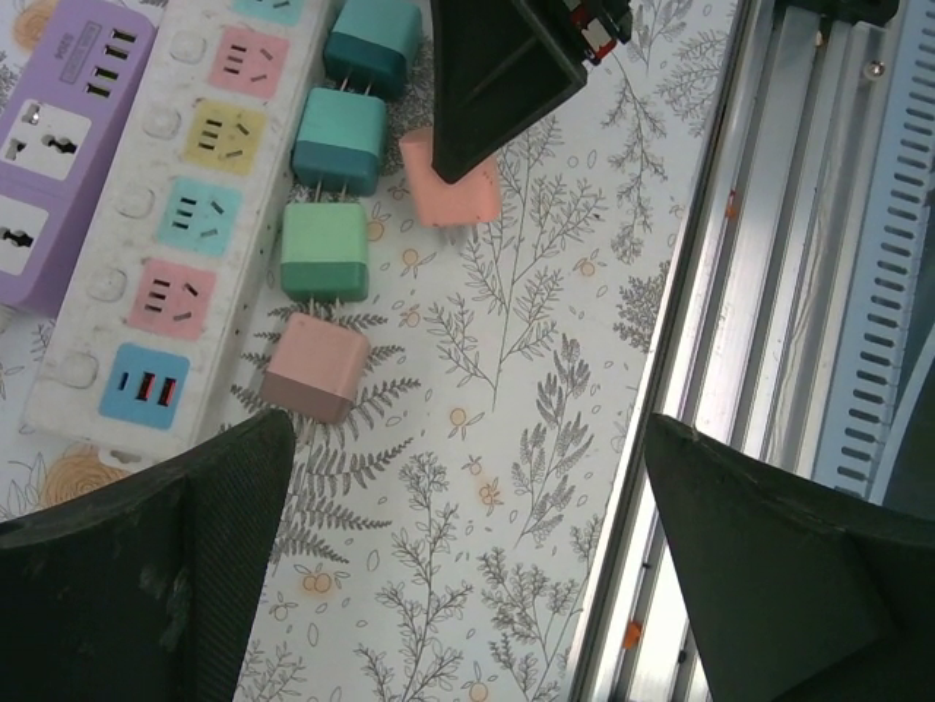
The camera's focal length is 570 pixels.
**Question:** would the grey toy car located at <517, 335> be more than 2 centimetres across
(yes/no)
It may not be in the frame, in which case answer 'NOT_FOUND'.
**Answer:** NOT_FOUND

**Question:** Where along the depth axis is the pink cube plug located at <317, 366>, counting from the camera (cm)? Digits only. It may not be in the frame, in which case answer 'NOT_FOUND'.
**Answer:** 27.1

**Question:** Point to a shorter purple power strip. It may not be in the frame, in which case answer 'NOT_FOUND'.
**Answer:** <66, 132>

